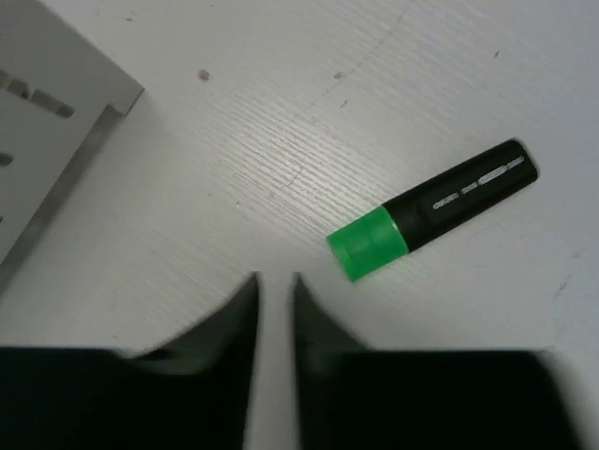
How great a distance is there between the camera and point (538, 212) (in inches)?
7.91

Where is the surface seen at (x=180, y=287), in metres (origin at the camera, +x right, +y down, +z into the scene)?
(-0.065, 0.034, 0.215)

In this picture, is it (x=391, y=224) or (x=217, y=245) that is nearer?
(x=391, y=224)

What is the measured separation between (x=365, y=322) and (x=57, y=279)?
0.172 m

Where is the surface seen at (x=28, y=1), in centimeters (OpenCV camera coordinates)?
(-9.6, -7.9, 14.1)

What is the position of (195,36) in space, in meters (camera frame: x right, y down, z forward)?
(-0.057, -0.103, 0.222)

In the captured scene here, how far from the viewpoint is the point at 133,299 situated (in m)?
0.217

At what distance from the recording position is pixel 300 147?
213 mm

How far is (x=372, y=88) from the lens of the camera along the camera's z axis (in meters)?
0.212

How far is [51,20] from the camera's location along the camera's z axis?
0.152m

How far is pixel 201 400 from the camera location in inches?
1.91

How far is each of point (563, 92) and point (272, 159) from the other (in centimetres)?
15.0

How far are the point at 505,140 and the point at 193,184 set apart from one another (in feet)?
0.535

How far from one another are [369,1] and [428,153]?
0.086 metres

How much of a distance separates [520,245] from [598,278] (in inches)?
1.58

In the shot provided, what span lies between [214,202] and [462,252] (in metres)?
0.131

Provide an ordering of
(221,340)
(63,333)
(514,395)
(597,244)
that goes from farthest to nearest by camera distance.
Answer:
(63,333), (597,244), (221,340), (514,395)

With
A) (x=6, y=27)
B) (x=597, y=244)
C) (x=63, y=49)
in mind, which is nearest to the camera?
(x=6, y=27)

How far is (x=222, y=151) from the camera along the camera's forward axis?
0.711ft

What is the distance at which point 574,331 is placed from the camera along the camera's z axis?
19.6 cm

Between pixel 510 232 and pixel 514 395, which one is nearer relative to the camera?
pixel 514 395

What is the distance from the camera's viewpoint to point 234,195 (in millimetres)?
215

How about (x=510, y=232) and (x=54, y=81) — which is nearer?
(x=54, y=81)
